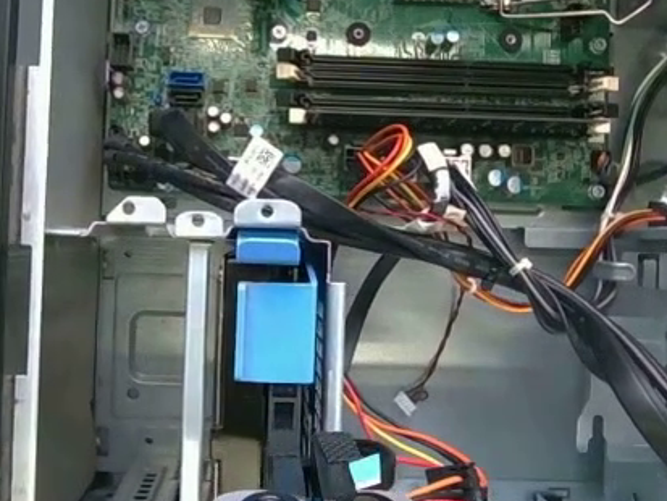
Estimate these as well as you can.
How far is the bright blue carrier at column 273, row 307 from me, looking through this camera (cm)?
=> 16.9 cm
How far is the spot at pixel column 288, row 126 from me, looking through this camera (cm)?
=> 30.6 cm
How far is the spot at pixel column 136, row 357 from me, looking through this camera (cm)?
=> 31.5 cm
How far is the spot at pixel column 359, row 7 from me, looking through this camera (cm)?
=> 31.1 cm
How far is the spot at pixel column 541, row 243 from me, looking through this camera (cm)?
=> 33.2 cm
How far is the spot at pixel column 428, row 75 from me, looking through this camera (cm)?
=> 30.7 cm
